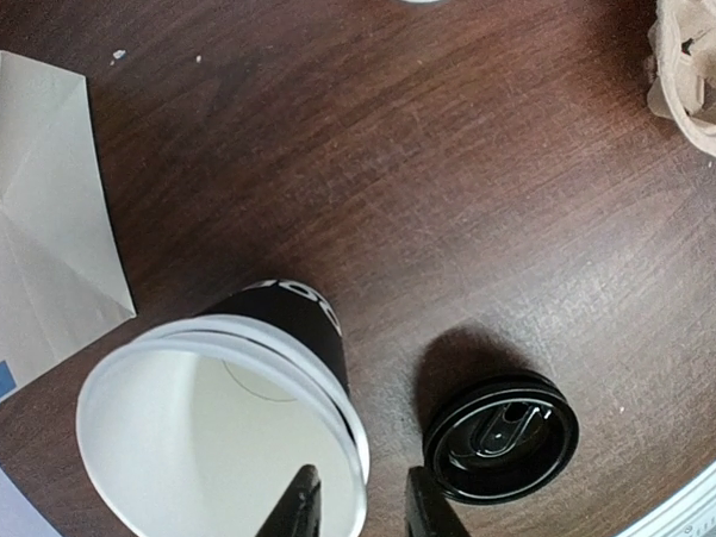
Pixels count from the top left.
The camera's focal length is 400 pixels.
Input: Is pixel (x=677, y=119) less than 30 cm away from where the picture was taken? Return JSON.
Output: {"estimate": true}
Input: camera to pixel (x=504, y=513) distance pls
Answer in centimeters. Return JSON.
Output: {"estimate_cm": 24.7}
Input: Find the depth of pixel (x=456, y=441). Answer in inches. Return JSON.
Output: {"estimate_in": 8.4}
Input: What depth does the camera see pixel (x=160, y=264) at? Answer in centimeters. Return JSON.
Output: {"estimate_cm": 21.0}
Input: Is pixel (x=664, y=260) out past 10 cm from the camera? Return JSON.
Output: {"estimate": true}
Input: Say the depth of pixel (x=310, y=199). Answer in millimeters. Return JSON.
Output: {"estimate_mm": 203}
